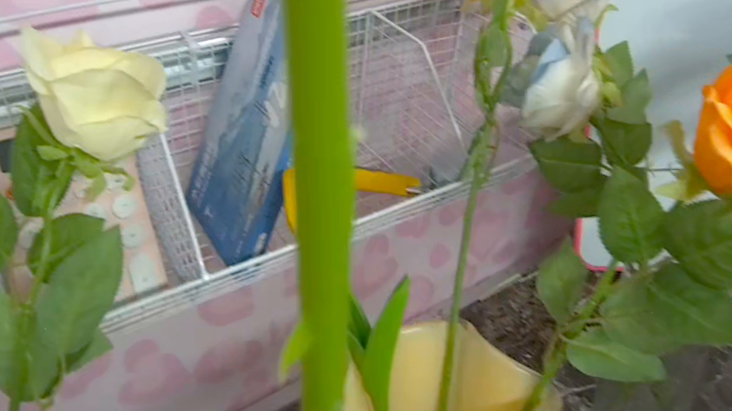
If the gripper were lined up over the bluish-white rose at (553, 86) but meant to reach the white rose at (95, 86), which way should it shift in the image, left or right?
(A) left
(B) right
(A)
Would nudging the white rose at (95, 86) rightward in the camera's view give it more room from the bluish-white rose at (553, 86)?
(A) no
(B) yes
(A)
